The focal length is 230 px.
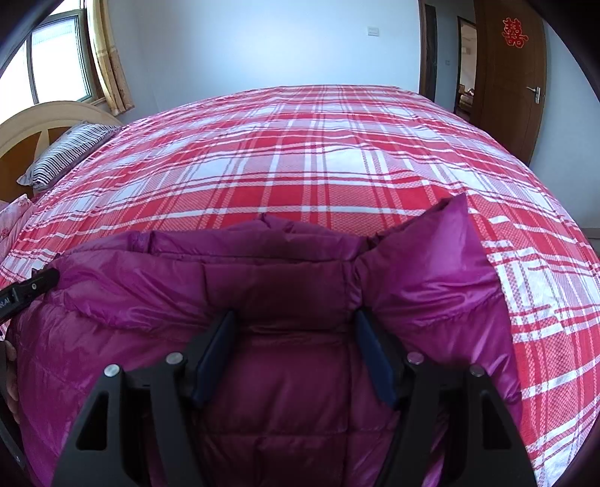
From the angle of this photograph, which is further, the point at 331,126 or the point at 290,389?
the point at 331,126

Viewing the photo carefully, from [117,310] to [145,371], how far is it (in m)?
0.070

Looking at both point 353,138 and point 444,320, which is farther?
point 353,138

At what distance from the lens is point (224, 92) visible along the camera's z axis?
1560 mm

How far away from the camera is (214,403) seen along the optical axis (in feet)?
0.280

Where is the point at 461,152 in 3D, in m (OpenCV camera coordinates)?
(0.272, -0.168, 0.271)

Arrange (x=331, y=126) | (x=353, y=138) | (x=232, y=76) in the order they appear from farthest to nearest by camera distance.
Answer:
(x=232, y=76) → (x=331, y=126) → (x=353, y=138)

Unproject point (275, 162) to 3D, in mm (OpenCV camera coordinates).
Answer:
(-21, -109, 253)

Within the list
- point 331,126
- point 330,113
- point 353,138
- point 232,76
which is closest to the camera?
point 353,138

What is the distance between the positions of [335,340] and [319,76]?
6.622 feet

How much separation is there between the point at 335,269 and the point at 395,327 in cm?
4.4

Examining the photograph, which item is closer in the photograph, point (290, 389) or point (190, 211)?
point (290, 389)

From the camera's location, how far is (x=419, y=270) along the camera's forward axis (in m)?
0.102

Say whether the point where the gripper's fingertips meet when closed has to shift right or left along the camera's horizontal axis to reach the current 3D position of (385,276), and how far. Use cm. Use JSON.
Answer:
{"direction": "right", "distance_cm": 4.5}

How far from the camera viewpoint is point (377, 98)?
0.539 m

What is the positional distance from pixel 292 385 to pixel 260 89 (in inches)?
45.20

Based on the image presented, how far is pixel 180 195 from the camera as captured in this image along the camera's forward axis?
231 millimetres

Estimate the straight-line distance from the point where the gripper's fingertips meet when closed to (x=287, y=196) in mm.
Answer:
121

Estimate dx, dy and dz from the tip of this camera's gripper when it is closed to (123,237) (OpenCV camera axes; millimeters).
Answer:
(-127, -50, 5)

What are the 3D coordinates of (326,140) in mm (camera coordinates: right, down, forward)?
(45, -161, 290)

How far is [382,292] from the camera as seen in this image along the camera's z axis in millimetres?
108

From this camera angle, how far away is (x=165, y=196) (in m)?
0.235

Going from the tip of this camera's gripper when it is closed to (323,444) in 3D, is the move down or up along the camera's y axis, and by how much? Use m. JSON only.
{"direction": "down", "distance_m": 0.045}

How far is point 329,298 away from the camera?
0.111 metres

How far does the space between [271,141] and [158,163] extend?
0.653 feet

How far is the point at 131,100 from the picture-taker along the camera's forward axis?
3.617 ft

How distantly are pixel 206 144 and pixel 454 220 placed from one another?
0.375m
